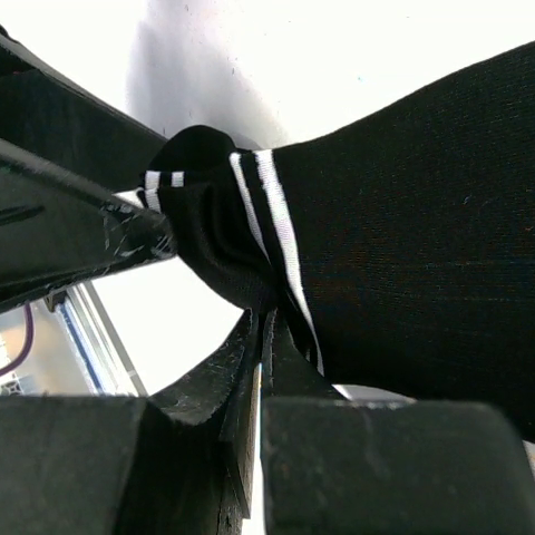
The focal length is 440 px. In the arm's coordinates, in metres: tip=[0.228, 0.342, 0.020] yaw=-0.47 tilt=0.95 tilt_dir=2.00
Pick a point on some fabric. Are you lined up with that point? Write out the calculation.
Fabric: pixel (439, 242)
Spot straight below the gripper: (280, 313)
Error right in the image ≈ 0.056 m
Error up in the image ≈ 0.038 m
Image right, in the arm's axes = (cos(yaw), sin(yaw)) = (cos(-0.47), sin(-0.47)) = (0.892, -0.453)
Image up, in the arm's axes = (-sin(yaw), cos(yaw)) = (0.453, 0.892)
Move = error right · image right + error up · image up = 0.056 · (0.892, -0.453) + 0.038 · (0.453, 0.892) = (0.067, 0.009) m
New position = tip + move = (0.228, 0.342) + (0.067, 0.009) = (0.295, 0.351) m
Distance to move = √(0.067² + 0.009²) = 0.068 m
Lined up (within 0.02 m)? 0.068 ≥ 0.02, so no
